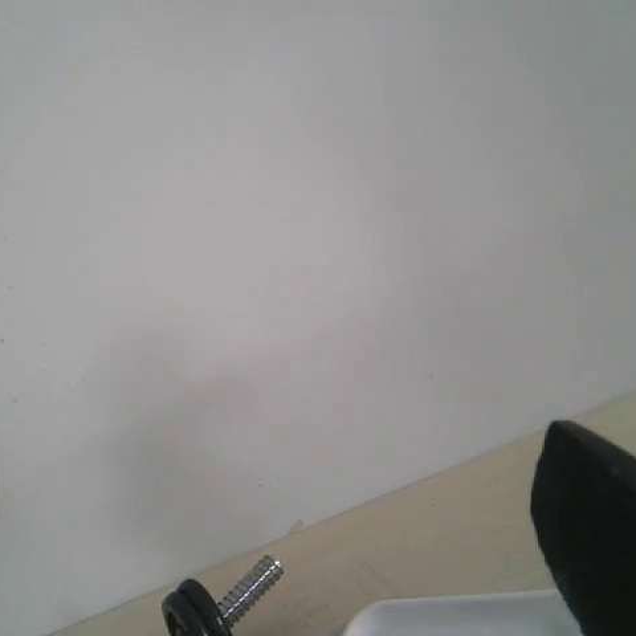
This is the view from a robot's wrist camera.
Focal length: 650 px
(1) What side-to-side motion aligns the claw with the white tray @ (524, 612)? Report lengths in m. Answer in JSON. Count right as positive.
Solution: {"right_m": 0.187}
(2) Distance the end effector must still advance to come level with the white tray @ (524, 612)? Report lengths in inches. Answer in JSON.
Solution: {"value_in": 10.1}
